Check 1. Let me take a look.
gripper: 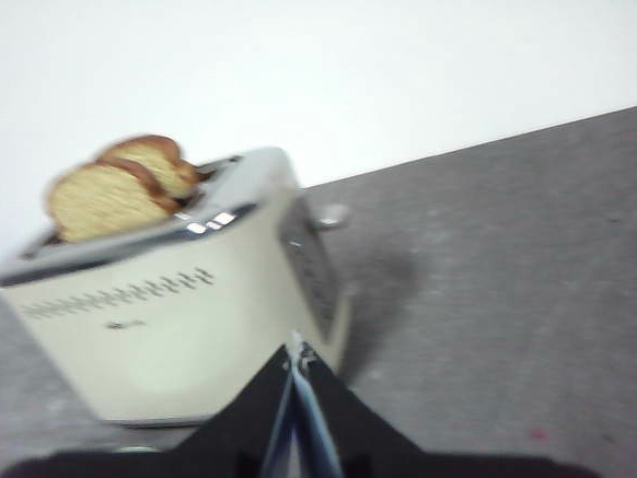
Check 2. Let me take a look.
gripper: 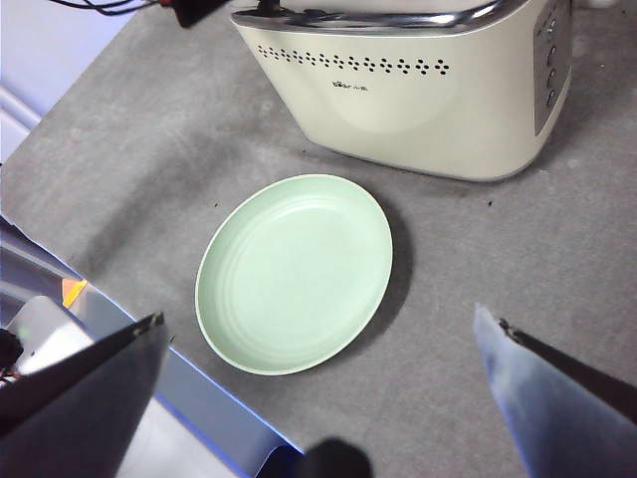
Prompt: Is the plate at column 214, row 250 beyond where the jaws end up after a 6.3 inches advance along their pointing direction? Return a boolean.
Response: True

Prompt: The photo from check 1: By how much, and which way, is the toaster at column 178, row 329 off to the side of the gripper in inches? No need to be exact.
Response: left: 3

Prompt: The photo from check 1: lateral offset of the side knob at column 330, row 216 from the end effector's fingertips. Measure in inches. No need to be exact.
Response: right: 1

